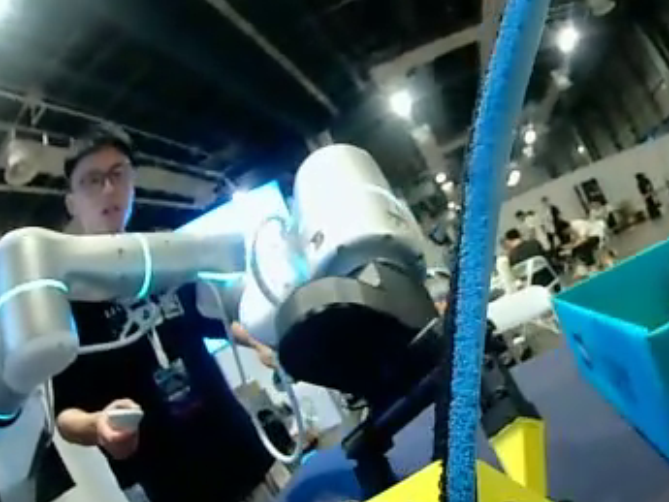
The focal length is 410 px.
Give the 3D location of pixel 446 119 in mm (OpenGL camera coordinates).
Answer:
(1893, 2435, -6972)

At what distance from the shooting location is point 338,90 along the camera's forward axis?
635.4 cm

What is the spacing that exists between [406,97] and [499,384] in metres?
7.040

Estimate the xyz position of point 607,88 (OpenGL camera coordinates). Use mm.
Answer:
(4647, 3248, -5848)

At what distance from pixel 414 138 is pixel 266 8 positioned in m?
3.711

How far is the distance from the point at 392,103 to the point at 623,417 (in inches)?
271.20

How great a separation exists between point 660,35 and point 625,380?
7995 millimetres

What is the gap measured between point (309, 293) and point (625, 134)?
306.01 inches

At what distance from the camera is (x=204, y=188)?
22.974 feet

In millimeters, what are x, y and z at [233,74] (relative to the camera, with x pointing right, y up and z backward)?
(-1575, 2487, -5357)

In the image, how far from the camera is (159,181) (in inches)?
254.43

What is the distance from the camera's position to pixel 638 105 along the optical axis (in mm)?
5510

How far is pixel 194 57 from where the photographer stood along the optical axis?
481.3 cm

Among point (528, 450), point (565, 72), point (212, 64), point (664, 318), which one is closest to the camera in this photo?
point (528, 450)

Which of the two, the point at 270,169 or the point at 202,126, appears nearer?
the point at 202,126

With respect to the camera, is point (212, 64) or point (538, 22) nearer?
point (538, 22)

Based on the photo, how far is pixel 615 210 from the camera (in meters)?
5.608

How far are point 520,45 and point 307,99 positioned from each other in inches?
264.92

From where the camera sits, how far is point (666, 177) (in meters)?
5.107

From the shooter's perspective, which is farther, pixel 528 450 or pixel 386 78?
pixel 386 78

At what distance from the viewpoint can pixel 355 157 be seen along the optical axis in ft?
1.345

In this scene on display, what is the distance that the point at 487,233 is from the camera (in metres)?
0.068

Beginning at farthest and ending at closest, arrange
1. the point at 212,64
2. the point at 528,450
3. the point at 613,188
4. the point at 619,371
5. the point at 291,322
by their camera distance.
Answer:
the point at 613,188, the point at 212,64, the point at 619,371, the point at 291,322, the point at 528,450
